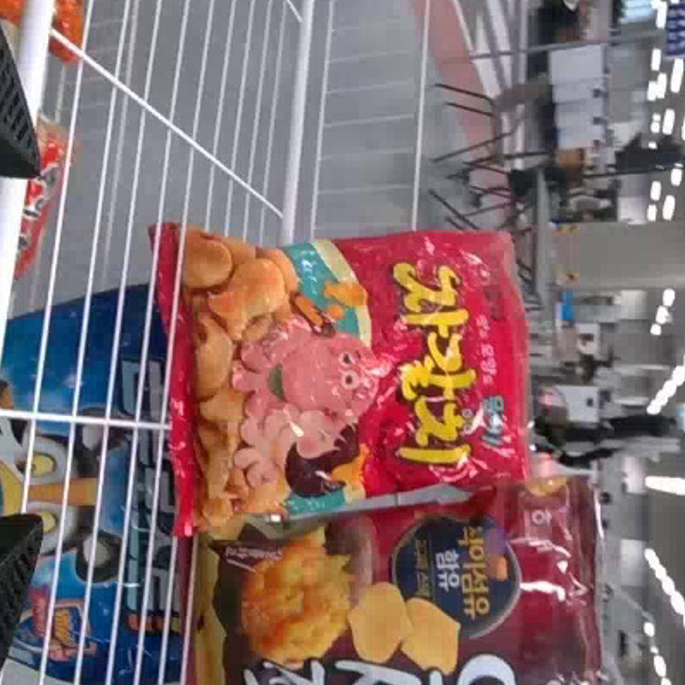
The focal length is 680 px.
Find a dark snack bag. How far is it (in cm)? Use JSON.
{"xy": [432, 618], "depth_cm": 36.4}
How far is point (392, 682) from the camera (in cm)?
36.4
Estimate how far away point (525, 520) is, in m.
0.380
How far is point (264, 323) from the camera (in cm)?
37.6
